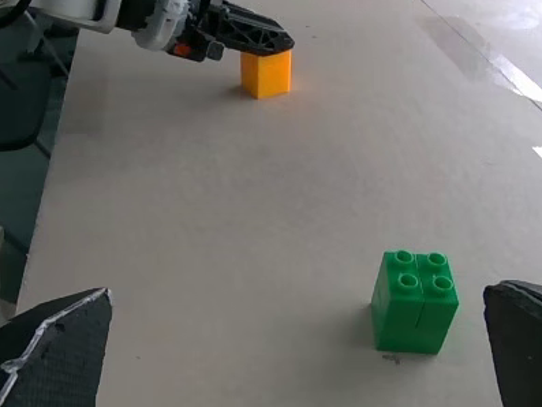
Distance of point (204, 40) from the lens?

The z-distance from the camera to point (204, 40) is 39.3 centimetres.

What is the true 3D distance from point (395, 53) to point (204, 40)?

The actual distance between point (395, 53) and point (204, 40) is close to 20.6 centimetres.

How far away from the viewer does point (77, 267) sit?

The distance between the lens and point (77, 267) is 28.8 centimetres.

What's the depth to point (453, 292)?

The camera's distance to point (453, 292) comes out to 23.1 centimetres.

Quick one: depth of point (370, 288)?

The scene depth at point (370, 288) is 28.0 centimetres.

How much distance separates the camera from point (381, 92)?

The camera sees point (381, 92) at a depth of 45.4 centimetres.

Do you think point (395, 53) or point (310, 343) is closer to the camera?

In the comparison between point (395, 53) and point (310, 343), the closer to the camera is point (310, 343).

What distance separates point (310, 343) from point (453, 292)?

From point (310, 343) to point (453, 292) it is 6.9 centimetres.

